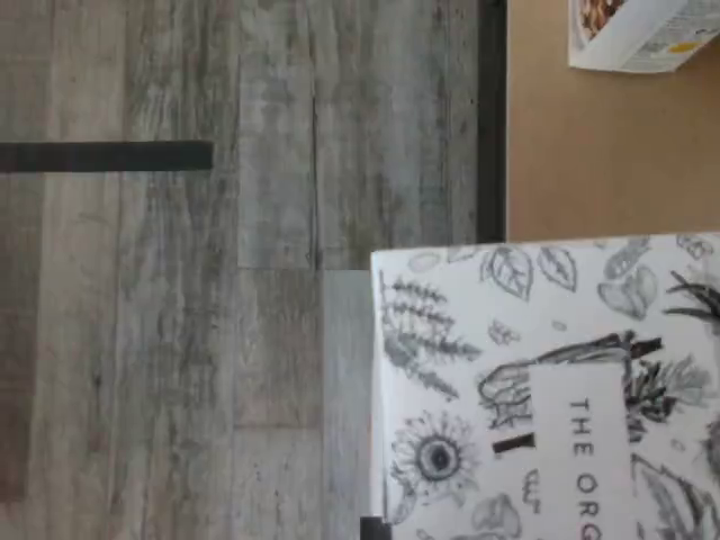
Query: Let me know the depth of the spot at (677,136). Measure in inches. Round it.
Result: About 14 inches from the camera.
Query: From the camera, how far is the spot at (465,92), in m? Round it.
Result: The depth is 0.44 meters.
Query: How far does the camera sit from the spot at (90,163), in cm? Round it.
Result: Its depth is about 42 centimeters.
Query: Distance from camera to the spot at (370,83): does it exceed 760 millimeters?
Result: no
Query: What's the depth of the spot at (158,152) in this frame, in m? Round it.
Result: Close to 0.42 meters.
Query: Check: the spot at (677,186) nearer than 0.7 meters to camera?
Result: yes
